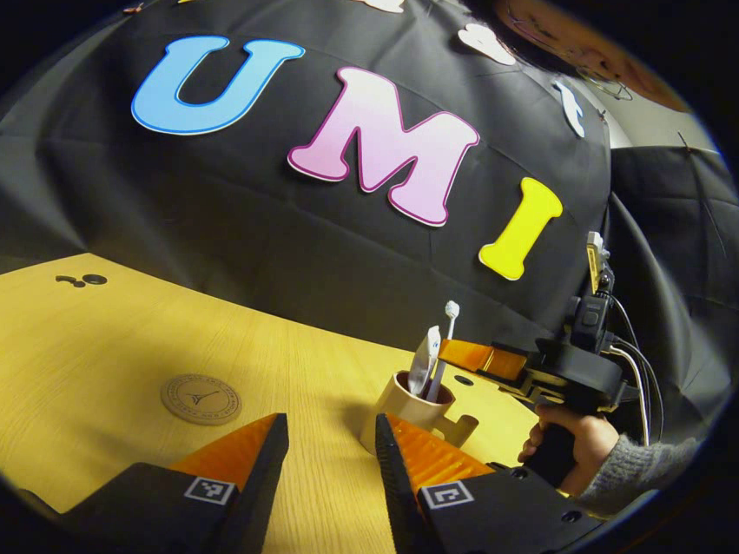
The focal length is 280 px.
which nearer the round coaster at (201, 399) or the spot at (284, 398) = the round coaster at (201, 399)
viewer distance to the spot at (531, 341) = 0.78 m
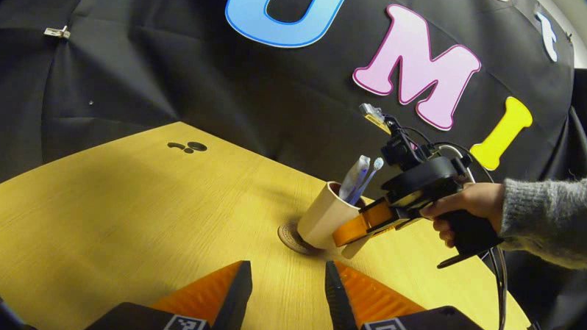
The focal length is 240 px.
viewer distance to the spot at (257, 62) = 0.56 m
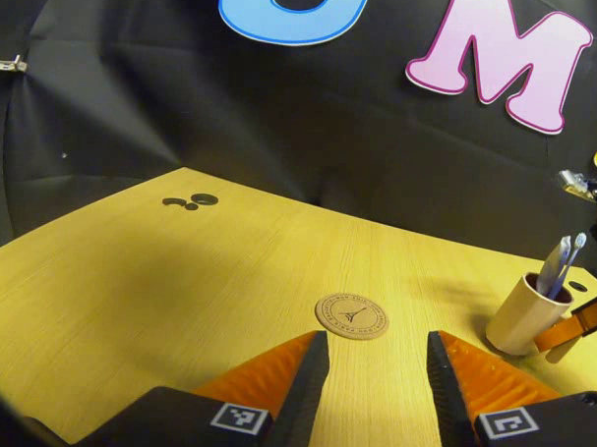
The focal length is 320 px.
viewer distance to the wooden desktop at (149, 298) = 0.31 m
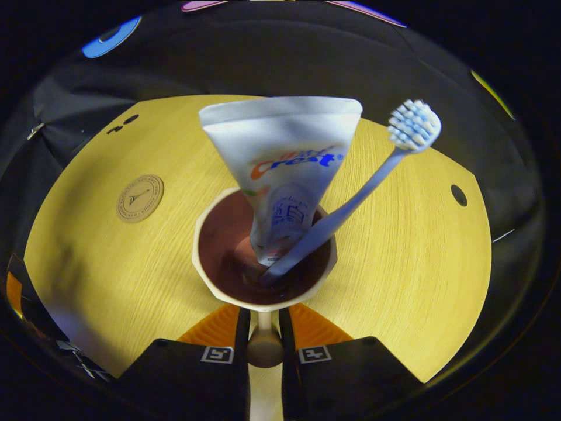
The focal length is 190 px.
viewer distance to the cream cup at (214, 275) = 0.09 m
